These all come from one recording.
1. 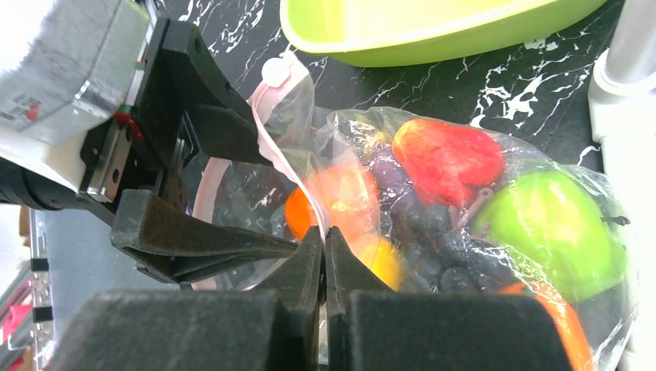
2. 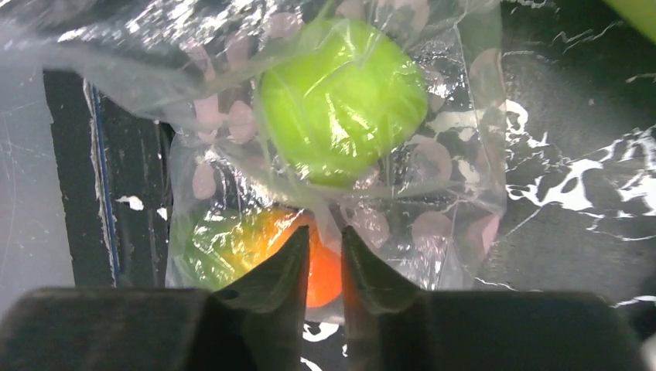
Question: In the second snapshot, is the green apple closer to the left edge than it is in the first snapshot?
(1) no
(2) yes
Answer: 2

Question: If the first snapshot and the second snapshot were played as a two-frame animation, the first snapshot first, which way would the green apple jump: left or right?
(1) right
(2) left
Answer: 2

